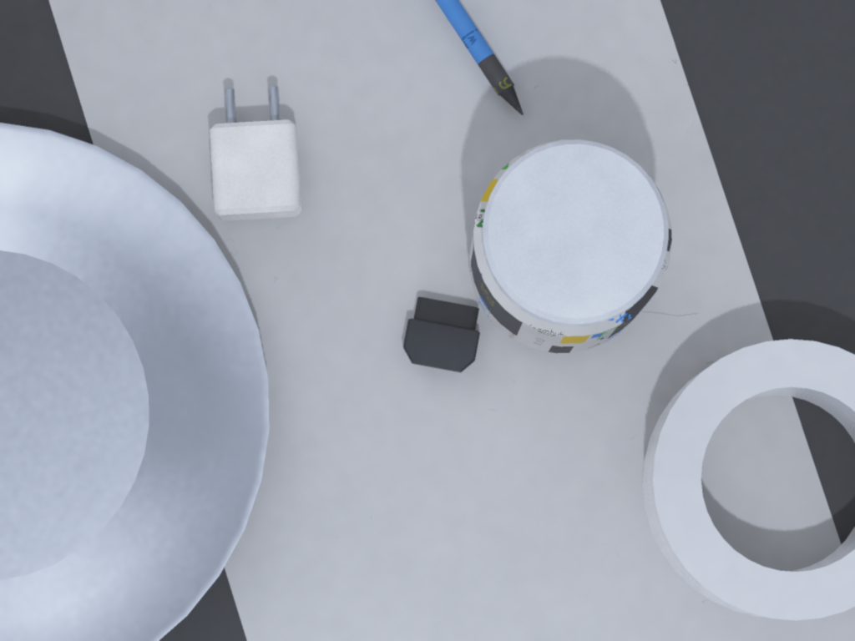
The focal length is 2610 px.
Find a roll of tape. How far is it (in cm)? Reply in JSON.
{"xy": [682, 487], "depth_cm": 107.2}
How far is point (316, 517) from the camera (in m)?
1.12
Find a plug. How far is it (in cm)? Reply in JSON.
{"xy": [255, 164], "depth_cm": 110.9}
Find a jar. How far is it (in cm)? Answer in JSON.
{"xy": [569, 245], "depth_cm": 102.3}
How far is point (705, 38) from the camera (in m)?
1.14
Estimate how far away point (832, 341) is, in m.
1.13
